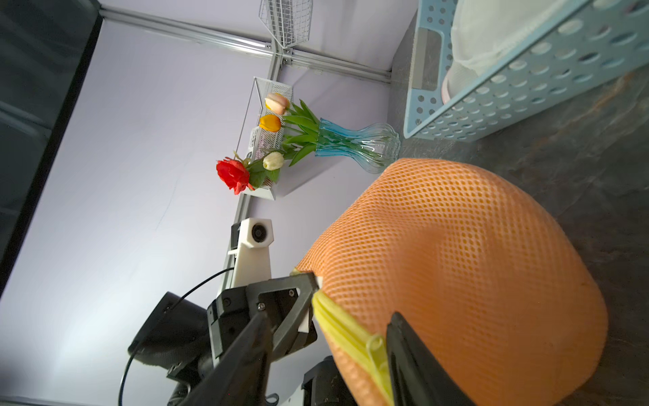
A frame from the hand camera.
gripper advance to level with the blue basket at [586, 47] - 9cm
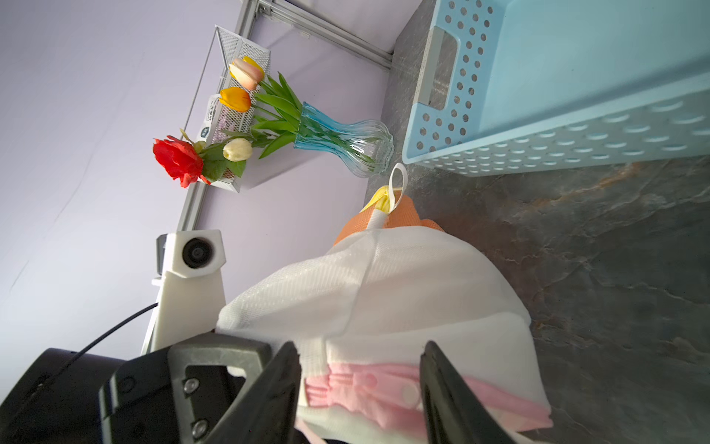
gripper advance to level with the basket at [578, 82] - 15cm
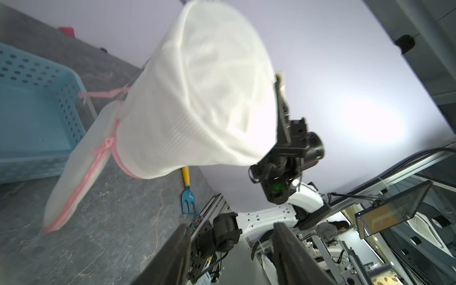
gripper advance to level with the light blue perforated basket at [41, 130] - 23cm
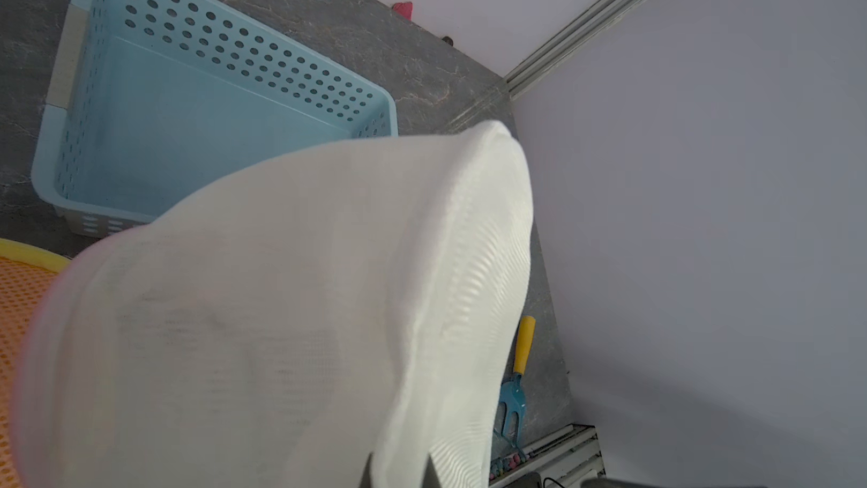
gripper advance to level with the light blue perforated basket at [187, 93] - 35cm
